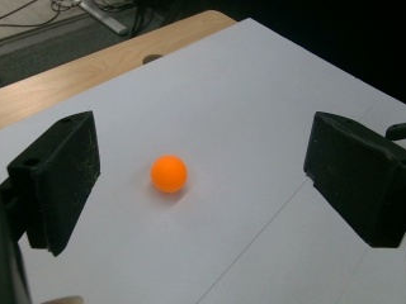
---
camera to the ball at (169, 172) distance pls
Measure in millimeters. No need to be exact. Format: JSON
{"estimate_mm": 284}

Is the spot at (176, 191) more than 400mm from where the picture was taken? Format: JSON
{"estimate": false}

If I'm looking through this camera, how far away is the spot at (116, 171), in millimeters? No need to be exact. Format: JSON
{"estimate_mm": 312}

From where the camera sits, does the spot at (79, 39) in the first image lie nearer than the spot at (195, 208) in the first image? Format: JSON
{"estimate": false}

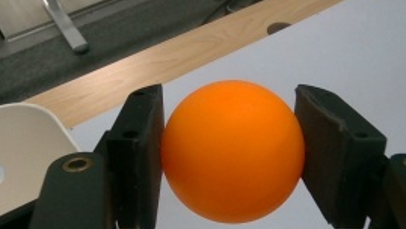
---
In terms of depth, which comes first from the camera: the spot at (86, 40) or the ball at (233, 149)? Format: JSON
{"estimate": "ball at (233, 149)"}

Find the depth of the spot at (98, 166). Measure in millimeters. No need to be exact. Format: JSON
{"estimate_mm": 76}

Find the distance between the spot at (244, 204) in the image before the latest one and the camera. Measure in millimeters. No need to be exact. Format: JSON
{"estimate_mm": 316}

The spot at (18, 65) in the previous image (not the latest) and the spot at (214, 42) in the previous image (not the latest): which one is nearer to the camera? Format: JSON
{"estimate": "spot at (214, 42) in the previous image (not the latest)"}

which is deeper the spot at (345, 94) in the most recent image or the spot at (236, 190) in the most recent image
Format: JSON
{"estimate": "spot at (345, 94) in the most recent image"}

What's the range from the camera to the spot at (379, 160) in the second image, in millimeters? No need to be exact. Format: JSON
{"estimate_mm": 82}

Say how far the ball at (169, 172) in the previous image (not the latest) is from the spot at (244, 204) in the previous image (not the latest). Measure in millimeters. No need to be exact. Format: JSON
{"estimate_mm": 95}

